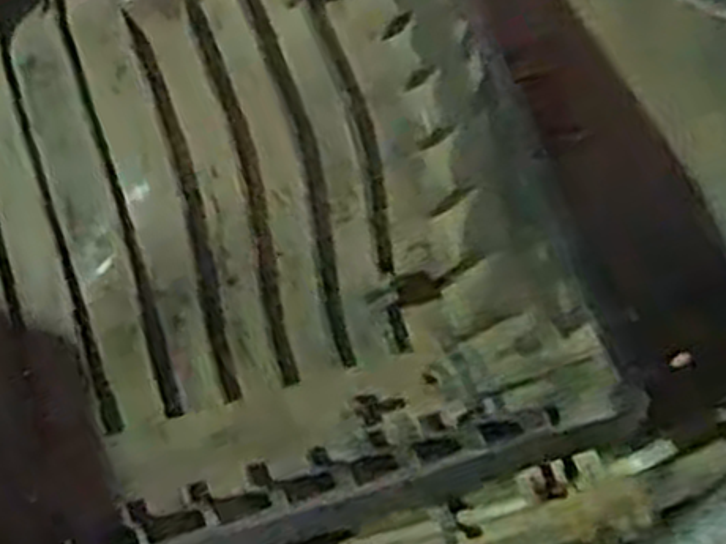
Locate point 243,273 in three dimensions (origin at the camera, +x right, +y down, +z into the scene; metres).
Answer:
(-0.048, 0.001, 0.460)

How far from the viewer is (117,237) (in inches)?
17.45

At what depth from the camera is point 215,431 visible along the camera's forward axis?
0.459 m

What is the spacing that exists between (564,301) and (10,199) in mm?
217

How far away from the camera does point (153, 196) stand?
44.3cm

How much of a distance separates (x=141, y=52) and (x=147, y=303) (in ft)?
0.323

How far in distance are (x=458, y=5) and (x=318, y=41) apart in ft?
0.233

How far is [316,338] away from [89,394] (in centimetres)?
9.3

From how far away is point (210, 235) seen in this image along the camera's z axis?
451mm

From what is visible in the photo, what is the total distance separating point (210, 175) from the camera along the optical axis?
1.463 feet

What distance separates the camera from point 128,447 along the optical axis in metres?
0.446

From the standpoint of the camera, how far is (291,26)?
0.474m

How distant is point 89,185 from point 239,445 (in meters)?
0.116

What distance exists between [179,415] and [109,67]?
13.9cm

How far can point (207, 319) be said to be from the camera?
459 mm

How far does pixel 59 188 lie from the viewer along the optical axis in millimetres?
457

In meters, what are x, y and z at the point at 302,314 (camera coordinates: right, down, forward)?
(-0.026, 0.017, 0.476)

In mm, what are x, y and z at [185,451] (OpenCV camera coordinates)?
(-69, 69, 454)
